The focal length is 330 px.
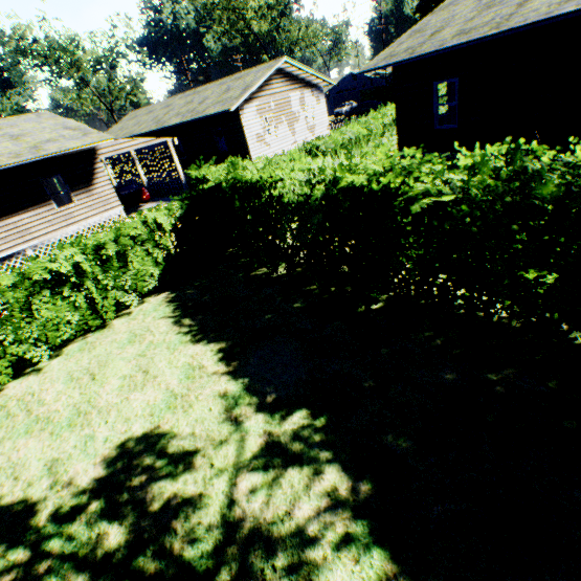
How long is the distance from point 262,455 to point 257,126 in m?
22.4

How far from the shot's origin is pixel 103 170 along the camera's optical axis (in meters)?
17.9

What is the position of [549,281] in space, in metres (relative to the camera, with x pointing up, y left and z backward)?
(0.16, -4.18, -5.42)

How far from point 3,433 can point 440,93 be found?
32.5 metres

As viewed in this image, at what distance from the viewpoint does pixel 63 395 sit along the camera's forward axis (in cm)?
701

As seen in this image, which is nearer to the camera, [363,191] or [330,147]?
[363,191]

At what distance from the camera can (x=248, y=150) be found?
2243cm

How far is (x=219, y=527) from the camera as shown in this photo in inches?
161

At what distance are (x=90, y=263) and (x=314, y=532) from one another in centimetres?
803

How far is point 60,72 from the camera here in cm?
4864

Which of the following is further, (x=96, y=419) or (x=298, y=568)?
(x=96, y=419)

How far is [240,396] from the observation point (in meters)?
5.86

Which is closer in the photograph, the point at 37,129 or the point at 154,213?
the point at 154,213

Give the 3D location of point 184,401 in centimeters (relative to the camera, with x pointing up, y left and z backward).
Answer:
(-198, 190, -605)

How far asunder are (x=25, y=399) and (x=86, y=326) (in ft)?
7.51

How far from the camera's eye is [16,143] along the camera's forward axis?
15.6 m

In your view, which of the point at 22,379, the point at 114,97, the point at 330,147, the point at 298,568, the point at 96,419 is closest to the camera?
the point at 298,568

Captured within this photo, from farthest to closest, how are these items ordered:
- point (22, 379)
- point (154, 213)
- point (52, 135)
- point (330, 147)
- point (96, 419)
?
point (52, 135) > point (330, 147) > point (154, 213) > point (22, 379) > point (96, 419)

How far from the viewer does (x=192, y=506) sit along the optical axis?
4.38m

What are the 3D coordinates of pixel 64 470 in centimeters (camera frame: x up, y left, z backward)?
(-284, 357, -534)

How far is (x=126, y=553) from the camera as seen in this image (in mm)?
4075

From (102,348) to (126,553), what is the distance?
17.4ft

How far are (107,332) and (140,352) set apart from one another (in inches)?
73.6
